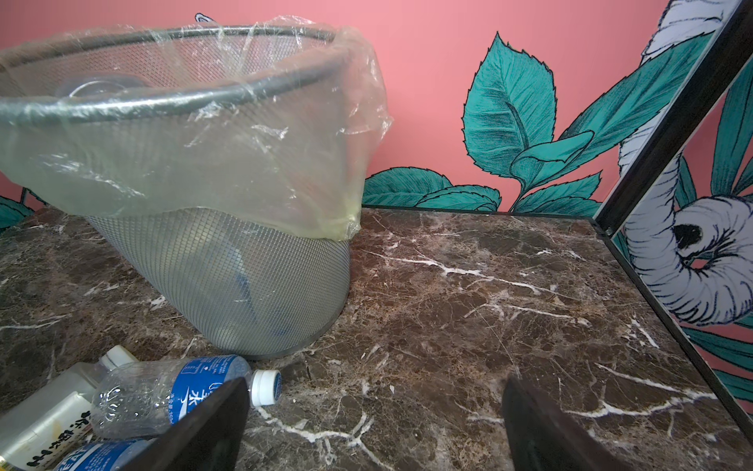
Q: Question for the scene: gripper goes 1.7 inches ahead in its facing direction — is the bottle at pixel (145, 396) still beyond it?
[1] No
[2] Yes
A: [2] Yes
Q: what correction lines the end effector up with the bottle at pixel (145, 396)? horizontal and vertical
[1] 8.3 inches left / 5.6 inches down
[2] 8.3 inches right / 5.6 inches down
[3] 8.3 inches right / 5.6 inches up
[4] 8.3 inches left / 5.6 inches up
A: [1] 8.3 inches left / 5.6 inches down
